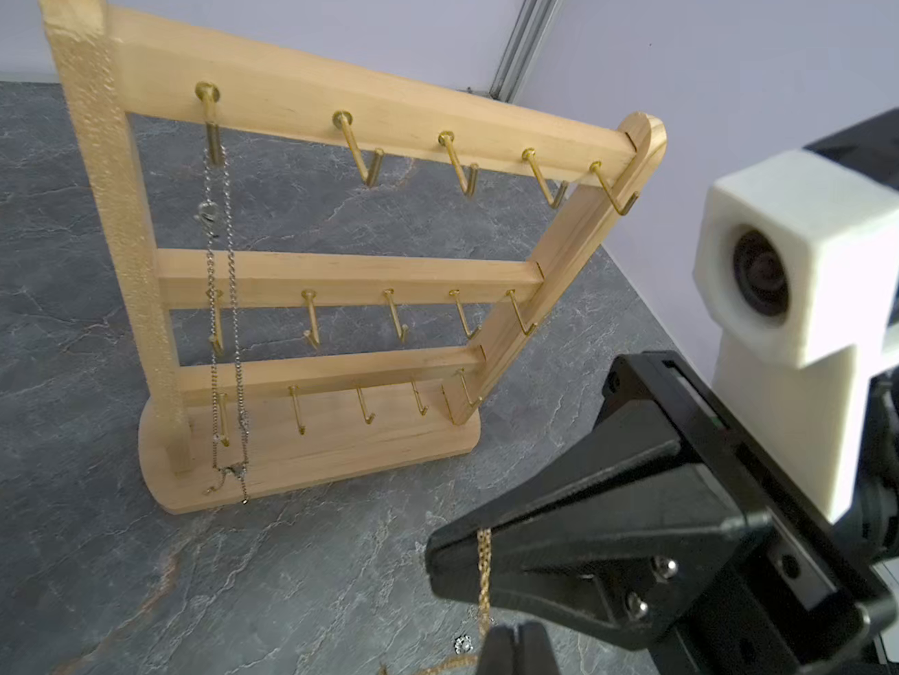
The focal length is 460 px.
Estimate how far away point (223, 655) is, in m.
0.286
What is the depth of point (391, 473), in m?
0.386
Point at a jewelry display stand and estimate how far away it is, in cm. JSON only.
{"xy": [327, 418], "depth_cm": 37.3}
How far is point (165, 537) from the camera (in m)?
0.300
